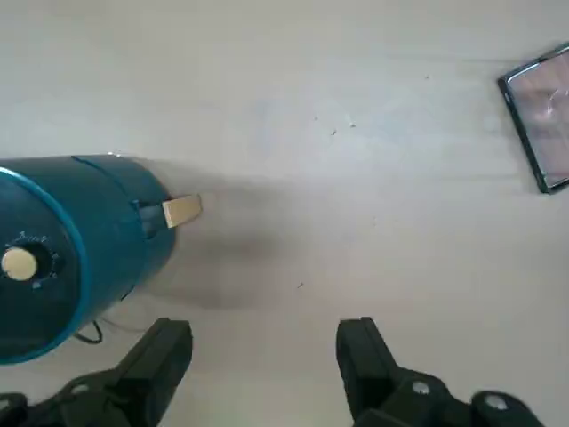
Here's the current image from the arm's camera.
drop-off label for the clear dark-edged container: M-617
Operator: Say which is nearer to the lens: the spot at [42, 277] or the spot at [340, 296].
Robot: The spot at [42, 277]
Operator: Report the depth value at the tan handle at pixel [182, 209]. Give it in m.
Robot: 0.487 m
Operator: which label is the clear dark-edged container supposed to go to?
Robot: it should go to M-617.
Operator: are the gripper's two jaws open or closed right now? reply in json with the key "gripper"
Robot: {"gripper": "open"}
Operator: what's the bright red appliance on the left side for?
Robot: not sure, but it's blue-teal, not red
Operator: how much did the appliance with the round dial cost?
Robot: can't tell from a photo
